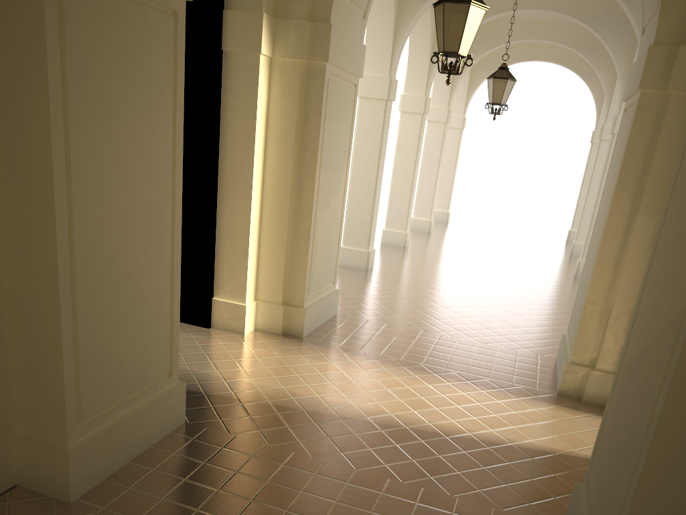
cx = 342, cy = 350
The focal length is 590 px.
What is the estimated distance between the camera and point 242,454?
521 centimetres

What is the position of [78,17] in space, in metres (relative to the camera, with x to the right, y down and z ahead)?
(-1.59, -1.99, 3.51)

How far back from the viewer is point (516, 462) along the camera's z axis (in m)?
5.66

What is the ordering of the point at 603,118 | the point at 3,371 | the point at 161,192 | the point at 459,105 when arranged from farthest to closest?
the point at 459,105 > the point at 603,118 > the point at 161,192 > the point at 3,371

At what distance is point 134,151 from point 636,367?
3.70m

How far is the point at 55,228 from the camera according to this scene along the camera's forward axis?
369 centimetres

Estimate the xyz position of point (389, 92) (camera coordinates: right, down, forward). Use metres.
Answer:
(0.95, -5.30, 12.02)

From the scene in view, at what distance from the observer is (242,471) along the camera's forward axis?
195 inches

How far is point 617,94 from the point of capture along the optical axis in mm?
17171

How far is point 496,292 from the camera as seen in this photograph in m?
12.6

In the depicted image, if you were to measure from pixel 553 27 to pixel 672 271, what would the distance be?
17358mm

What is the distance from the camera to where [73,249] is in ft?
12.7

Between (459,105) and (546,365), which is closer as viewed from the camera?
(546,365)

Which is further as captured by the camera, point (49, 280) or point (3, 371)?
point (3, 371)

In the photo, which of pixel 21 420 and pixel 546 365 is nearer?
pixel 21 420

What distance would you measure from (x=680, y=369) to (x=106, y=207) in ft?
12.0

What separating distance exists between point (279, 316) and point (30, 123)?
4.95 metres

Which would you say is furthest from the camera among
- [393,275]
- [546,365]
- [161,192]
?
[393,275]

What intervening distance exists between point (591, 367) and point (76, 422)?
584cm

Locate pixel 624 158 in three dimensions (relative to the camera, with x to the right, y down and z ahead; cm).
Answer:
(312, -213, 651)

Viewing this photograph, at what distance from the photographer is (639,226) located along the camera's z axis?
6.57 metres

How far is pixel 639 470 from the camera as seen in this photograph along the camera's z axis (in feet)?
9.87

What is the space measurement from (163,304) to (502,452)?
351 cm
